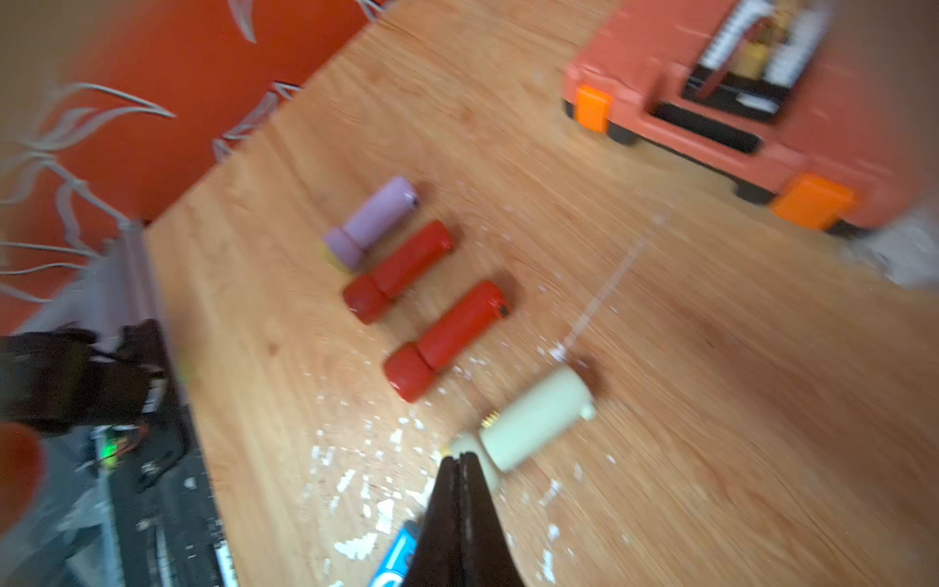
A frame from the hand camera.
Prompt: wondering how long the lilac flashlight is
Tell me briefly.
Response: Probably 11.2 centimetres.

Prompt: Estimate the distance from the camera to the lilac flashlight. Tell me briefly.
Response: Around 36.5 centimetres.

